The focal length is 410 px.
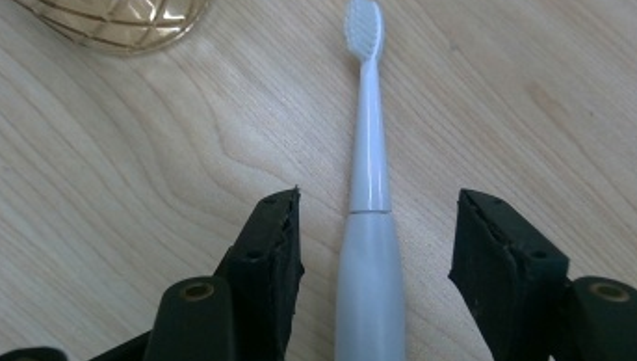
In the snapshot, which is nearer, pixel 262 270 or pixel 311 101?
pixel 262 270

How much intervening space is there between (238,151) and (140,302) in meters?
0.067

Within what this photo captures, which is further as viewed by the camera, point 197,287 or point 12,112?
point 12,112

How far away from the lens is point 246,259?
0.235ft

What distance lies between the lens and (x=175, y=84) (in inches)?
6.45

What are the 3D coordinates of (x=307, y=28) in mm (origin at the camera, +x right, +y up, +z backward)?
(-4, 62, -168)

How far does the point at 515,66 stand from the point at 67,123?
181 millimetres

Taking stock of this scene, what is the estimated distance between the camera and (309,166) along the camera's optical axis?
160 mm

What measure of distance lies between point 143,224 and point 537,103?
0.543 ft

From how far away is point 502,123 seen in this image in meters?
0.163

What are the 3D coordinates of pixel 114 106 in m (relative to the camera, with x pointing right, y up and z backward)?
(-0.079, 0.028, -0.162)

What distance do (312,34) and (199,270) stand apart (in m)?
0.104

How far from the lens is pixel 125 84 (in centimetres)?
16.4

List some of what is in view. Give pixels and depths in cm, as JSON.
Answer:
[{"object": "toothbrush", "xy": [370, 252], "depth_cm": 14.0}]

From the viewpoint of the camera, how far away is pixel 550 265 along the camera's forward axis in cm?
6.3

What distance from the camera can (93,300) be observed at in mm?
152

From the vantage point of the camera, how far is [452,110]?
0.538 ft
